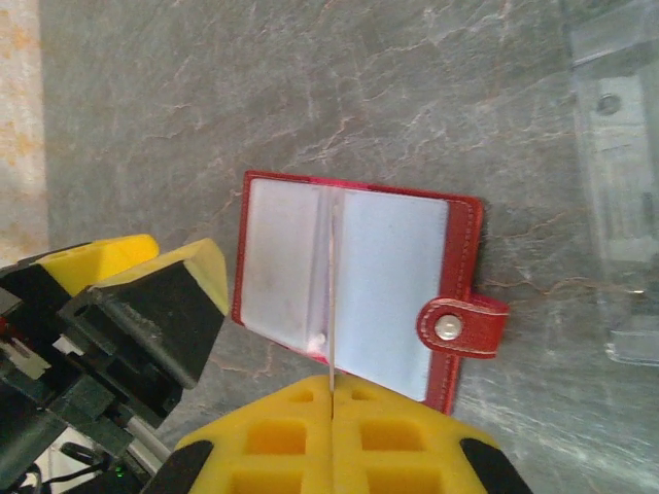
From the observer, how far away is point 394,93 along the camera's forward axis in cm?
19.3

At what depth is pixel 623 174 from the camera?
13.7 cm

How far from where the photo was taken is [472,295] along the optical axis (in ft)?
0.561

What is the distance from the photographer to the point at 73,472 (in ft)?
1.474

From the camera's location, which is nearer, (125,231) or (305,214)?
(305,214)

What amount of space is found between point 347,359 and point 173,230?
20.5 centimetres

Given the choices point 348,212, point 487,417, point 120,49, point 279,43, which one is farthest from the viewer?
point 120,49

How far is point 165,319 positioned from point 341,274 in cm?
8.6

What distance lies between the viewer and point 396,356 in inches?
7.60

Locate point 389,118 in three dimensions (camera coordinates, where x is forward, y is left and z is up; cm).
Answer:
(19.6, -2.7, 6.1)

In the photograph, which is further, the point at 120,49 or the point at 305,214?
the point at 120,49

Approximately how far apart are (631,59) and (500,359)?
12.0 cm

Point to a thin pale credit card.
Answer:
(332, 303)

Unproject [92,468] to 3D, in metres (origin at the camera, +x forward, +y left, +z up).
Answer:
(0.444, 0.269, -0.251)

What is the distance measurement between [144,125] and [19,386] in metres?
0.277

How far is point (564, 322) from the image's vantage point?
0.498ft

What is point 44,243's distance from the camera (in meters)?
0.592

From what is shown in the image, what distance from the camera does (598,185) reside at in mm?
142
